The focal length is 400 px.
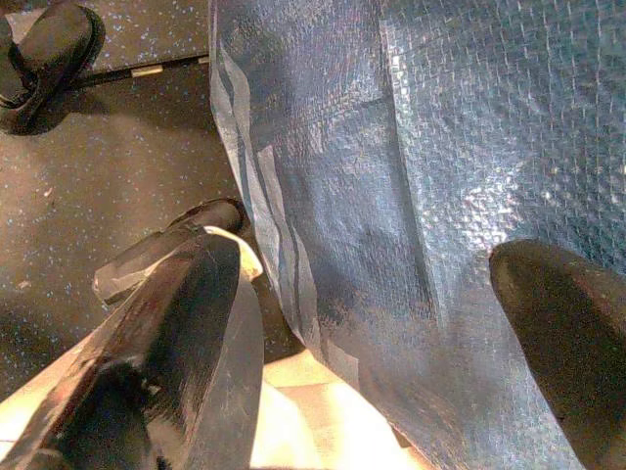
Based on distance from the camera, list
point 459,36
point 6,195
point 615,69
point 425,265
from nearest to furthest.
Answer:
point 615,69
point 459,36
point 425,265
point 6,195

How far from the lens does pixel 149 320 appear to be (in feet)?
0.205

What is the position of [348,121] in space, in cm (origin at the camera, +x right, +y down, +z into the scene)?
(1.5, -4.5, 16.2)

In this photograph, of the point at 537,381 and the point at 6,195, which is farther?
the point at 6,195

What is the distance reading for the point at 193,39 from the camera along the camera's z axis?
1.818 ft

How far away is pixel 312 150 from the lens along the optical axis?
19.4 cm

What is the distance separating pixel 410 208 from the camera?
0.139 m

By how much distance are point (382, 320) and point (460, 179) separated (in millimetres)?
81

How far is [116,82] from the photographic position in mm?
558

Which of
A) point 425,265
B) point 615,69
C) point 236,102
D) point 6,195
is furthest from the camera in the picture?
point 6,195

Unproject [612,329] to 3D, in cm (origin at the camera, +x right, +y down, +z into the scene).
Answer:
(4.8, 1.6, 6.3)

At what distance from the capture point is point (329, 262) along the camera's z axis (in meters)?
0.209

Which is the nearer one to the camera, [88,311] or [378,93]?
[378,93]

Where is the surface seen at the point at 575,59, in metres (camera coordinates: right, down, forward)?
(0.057, -0.037, 0.085)

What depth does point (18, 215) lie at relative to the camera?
0.573m

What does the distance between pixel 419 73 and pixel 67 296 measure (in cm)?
64.8

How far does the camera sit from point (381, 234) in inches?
6.28

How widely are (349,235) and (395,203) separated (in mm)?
41

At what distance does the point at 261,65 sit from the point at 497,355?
0.604 feet

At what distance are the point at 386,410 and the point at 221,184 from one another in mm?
471

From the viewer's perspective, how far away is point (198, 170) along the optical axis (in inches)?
23.41

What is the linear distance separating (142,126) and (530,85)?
577 mm
